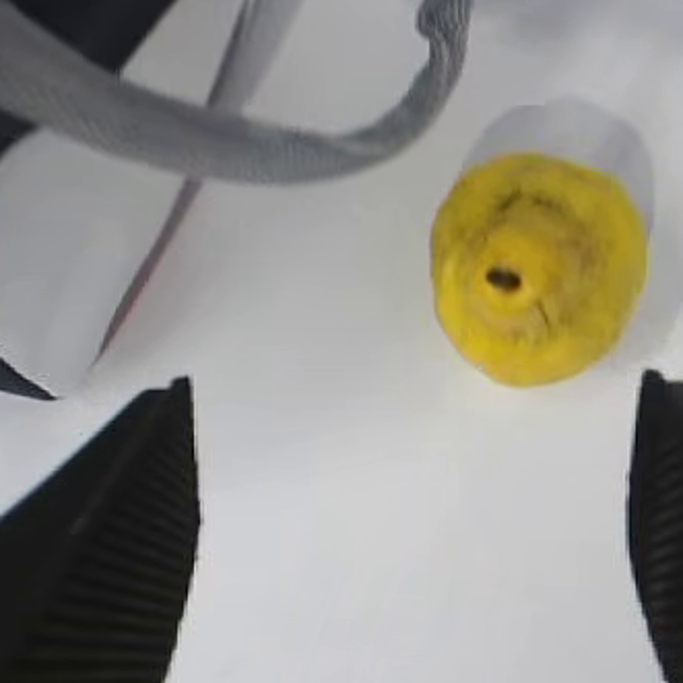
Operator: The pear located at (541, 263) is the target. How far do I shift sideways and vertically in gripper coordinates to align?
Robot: right by 1.6 inches, then down by 2.2 inches
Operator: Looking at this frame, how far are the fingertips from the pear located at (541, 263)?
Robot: 7.0 inches
